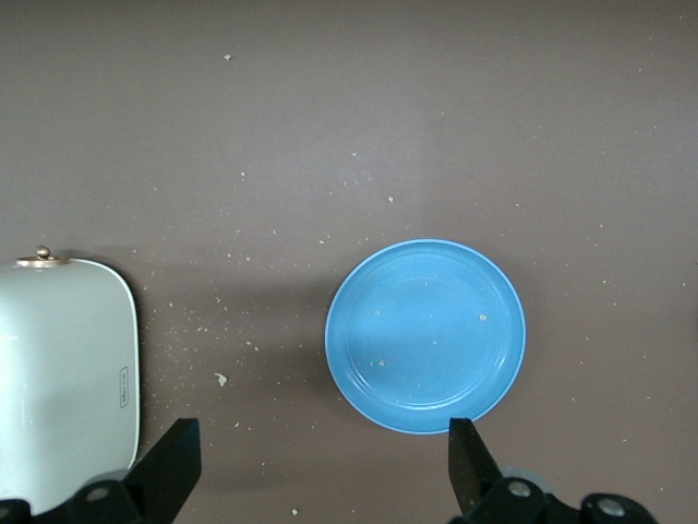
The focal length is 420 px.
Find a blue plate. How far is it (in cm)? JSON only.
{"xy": [425, 330], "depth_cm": 43.5}
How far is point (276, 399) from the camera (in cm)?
44.4
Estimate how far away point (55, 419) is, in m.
0.302
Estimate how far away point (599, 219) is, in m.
0.434
